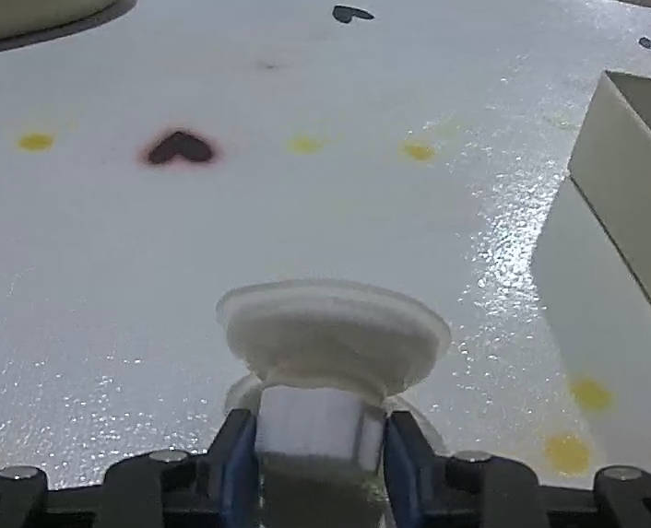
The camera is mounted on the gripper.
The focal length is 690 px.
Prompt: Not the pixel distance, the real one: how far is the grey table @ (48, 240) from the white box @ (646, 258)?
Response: About 21 centimetres apart.

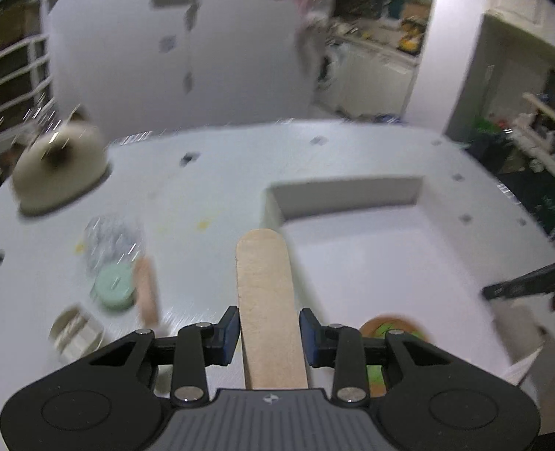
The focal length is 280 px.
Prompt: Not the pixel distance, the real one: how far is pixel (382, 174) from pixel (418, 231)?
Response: About 15 centimetres apart.

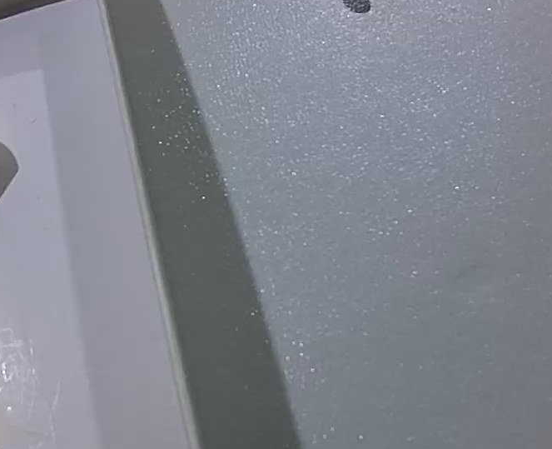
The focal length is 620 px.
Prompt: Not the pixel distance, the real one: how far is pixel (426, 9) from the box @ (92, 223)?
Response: About 17 centimetres apart.

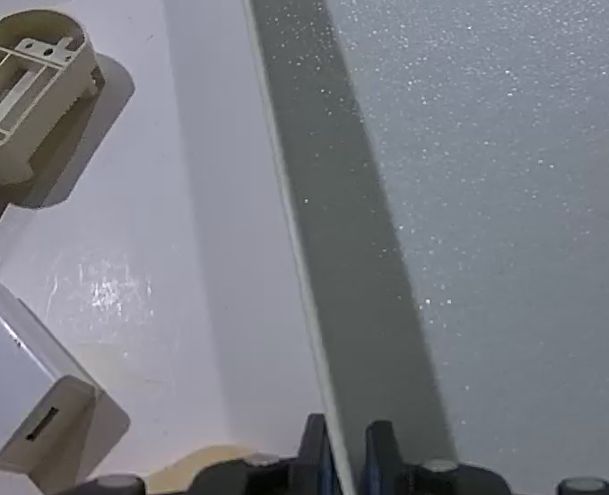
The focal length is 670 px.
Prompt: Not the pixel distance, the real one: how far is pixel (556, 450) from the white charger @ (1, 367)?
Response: About 15 centimetres apart.

